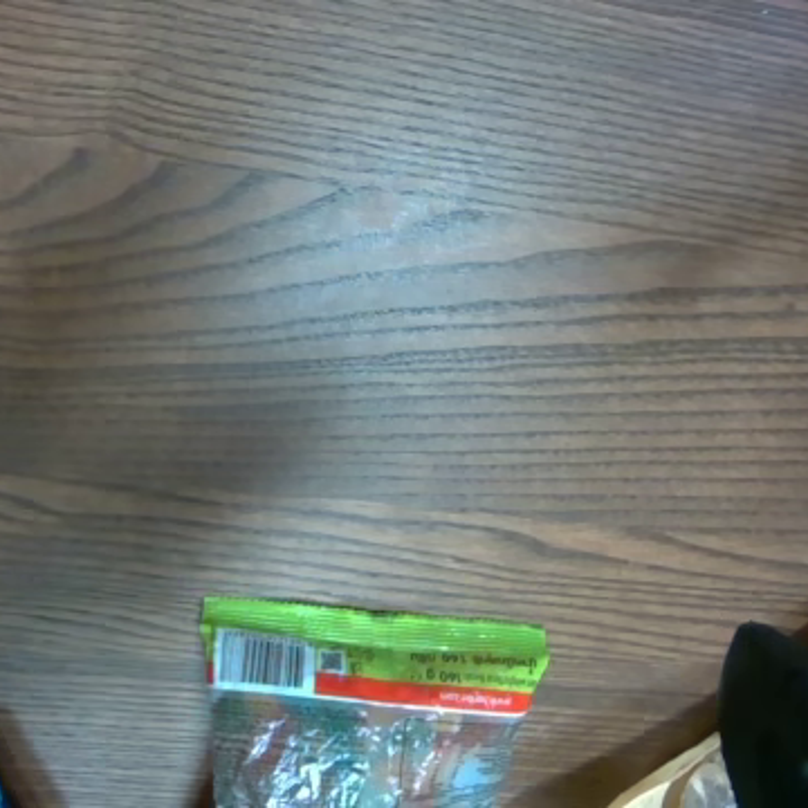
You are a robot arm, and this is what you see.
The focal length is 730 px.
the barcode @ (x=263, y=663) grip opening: 2.0 centimeters.
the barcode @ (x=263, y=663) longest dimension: 3.7 centimeters.
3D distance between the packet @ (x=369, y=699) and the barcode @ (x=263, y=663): 4.2 centimeters.
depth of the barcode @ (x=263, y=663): 27.4 centimeters.
